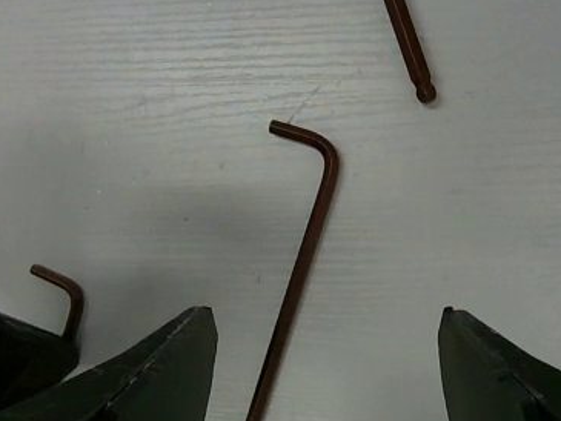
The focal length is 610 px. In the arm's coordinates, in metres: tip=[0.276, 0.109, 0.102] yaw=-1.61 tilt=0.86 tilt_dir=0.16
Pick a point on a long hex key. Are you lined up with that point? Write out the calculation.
Long hex key: at (303, 135)
Where the gripper would land if lowered vertically: (385, 284)
Gap right in the picture ≈ -0.032 m
Gap up in the picture ≈ 0.061 m
Picture right, in the arm's axes = (cos(yaw), sin(yaw)) = (cos(-1.61), sin(-1.61)) = (-0.039, -0.999)
Picture up, in the arm's axes = (-sin(yaw), cos(yaw)) = (0.999, -0.039)
Move = gap right * picture right + gap up * picture up = -0.032 * (-0.039, -0.999) + 0.061 * (0.999, -0.039) = (0.062, 0.030) m
Target = tip + move = (0.276, 0.109) + (0.062, 0.030) = (0.338, 0.139) m
Length of the move = sqrt(0.062^2 + 0.030^2) = 0.069 m
Lined up (within 0.02 m)? 0.069 >= 0.02, so no
